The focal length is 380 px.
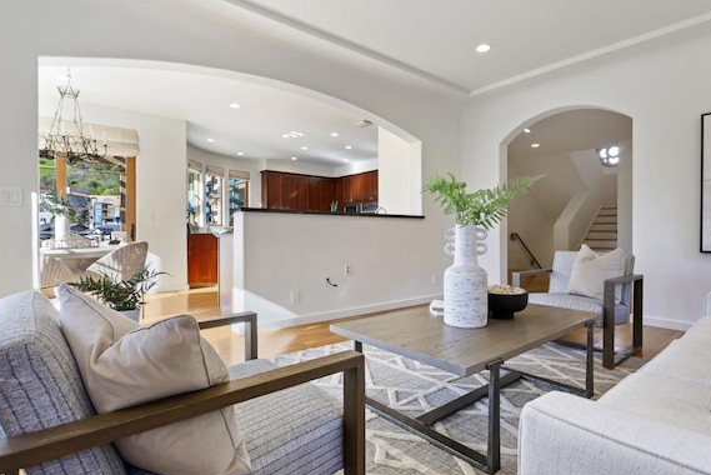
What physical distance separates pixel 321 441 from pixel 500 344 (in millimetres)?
928

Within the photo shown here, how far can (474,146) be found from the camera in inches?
198

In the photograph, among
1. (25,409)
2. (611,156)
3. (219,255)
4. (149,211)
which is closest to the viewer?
(25,409)

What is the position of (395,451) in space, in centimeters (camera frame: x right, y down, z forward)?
(17, 90, 158)

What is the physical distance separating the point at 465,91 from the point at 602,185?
5.47 meters

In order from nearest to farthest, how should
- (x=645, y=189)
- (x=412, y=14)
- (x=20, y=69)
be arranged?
(x=20, y=69) → (x=412, y=14) → (x=645, y=189)

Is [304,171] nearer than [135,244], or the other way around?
[135,244]

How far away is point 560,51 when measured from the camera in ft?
12.1

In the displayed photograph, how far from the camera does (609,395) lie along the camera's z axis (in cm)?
122

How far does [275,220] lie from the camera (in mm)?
3468

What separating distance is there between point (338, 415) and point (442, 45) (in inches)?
136

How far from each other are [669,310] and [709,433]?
3295mm

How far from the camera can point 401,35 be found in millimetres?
3349

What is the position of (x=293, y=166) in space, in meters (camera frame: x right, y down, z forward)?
(-1.43, -1.61, 8.66)

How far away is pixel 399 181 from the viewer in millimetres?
5160

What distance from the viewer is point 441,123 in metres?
4.96

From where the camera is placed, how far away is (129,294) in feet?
6.95

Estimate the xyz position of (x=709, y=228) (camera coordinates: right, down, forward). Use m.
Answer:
(3.03, -0.08, 3.30)

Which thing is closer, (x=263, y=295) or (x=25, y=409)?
(x=25, y=409)

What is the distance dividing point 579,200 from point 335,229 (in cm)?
654

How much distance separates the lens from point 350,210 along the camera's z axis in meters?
8.93

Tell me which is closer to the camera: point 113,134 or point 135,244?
point 135,244

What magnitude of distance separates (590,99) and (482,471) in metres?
3.96
